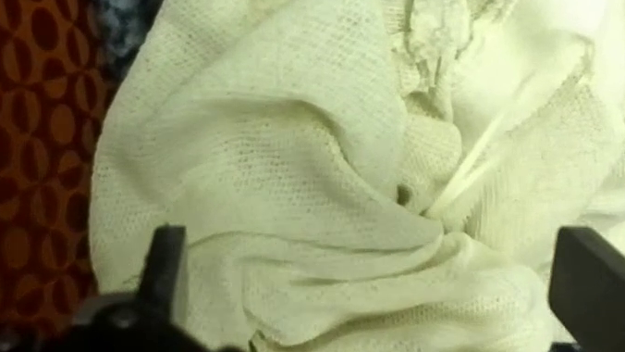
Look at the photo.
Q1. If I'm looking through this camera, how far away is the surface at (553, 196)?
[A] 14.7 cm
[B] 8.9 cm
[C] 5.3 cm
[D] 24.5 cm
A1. [D]

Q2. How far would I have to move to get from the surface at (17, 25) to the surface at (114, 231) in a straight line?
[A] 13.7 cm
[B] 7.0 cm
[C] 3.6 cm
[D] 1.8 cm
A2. [B]

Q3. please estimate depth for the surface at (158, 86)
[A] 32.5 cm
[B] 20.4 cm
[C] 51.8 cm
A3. [B]

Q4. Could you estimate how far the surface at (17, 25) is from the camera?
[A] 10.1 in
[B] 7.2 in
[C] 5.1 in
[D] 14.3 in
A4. [B]

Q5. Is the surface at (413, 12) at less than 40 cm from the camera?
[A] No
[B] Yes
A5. [B]

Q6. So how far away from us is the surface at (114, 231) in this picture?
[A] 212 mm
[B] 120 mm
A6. [A]

